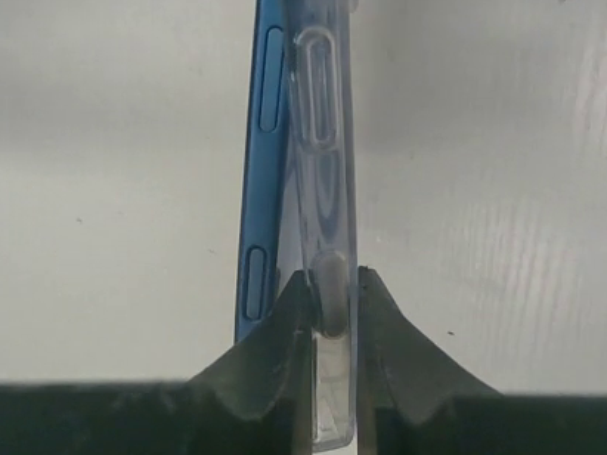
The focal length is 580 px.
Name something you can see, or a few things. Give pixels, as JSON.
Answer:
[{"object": "clear case", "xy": [325, 101]}, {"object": "blue phone", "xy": [260, 145]}]

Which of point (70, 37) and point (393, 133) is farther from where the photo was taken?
point (70, 37)

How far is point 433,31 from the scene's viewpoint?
228mm

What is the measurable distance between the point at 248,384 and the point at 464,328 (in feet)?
0.676

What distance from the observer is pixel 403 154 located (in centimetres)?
24.8

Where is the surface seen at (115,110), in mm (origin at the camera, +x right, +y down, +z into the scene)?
(-94, -59, 295)

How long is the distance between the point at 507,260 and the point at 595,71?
8.5cm

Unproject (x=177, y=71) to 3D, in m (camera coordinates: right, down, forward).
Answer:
(-0.059, -0.074, 0.275)

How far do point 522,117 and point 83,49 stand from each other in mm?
212

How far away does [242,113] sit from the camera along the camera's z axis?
10.64 inches

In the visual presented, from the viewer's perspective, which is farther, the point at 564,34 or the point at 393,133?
the point at 393,133

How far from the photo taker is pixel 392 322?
104 mm

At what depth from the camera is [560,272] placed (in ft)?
0.787

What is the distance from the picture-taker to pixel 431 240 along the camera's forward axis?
0.841ft

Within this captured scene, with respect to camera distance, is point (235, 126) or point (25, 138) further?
point (25, 138)

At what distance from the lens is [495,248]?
24.7 cm

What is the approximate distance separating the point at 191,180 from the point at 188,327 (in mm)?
84

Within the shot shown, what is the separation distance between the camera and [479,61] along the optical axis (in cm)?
22.5
